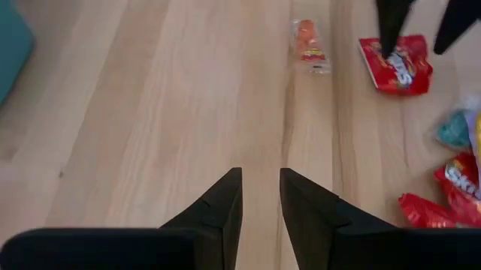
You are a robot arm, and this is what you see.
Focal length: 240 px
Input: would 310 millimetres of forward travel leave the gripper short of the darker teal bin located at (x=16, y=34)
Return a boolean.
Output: false
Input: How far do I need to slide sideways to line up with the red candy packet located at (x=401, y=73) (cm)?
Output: 14.9 centimetres right
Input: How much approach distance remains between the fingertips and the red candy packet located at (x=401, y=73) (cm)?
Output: 15.4 centimetres
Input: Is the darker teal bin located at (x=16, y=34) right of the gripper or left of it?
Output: left
